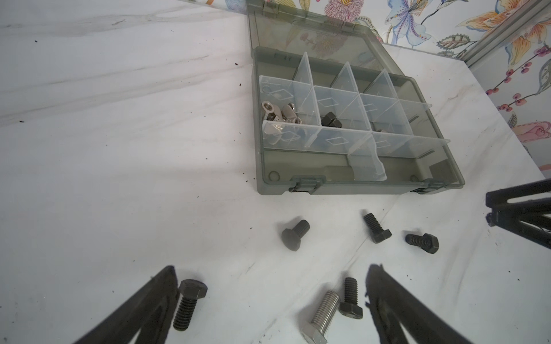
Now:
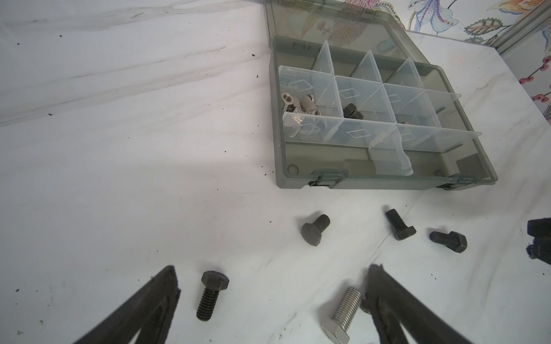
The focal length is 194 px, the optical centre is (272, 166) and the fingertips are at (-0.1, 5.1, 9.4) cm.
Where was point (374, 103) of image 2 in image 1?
[352, 112]
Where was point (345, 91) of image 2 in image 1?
[325, 100]
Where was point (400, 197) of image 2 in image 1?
[377, 202]
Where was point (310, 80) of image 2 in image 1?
[291, 89]
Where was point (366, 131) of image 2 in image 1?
[344, 138]
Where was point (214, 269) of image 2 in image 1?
[192, 278]
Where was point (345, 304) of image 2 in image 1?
[324, 308]
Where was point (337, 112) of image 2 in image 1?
[316, 120]
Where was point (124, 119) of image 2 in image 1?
[103, 126]
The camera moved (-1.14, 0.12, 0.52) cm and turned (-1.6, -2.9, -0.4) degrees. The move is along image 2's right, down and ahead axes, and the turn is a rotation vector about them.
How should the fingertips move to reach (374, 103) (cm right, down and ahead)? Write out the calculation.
Match in image 1: (352, 112)
Lens distortion: small
Without the rotation = (352, 112) rotated by (1.6, 2.9, 0.4) degrees = (365, 105)
Shift in x = 365 - 374 = -9 px, too small to triangulate
Depth by eye ~ 27.5 cm
Right of the camera ~ 14.4 cm
Down from the camera ~ -8.3 cm
Offset = (right, down, depth) - fingertips = (14.4, -8.3, 27.5) - (-0.1, 5.1, 9.4) = (14.5, -13.4, 18.1) cm
Is that point where the fingertips would close? no
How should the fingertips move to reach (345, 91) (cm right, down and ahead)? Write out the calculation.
Match in image 1: (325, 100)
Lens distortion: small
Without the rotation = (325, 100) rotated by (1.6, 2.9, 0.4) degrees = (337, 93)
Shift in x = 337 - 345 = -8 px, too small to triangulate
Depth by eye ~ 27.3 cm
Right of the camera ~ 10.3 cm
Down from the camera ~ -9.9 cm
Offset = (right, down, depth) - fingertips = (10.3, -9.9, 27.3) - (-0.1, 5.1, 9.4) = (10.4, -15.0, 17.9) cm
Is that point where the fingertips would close? no
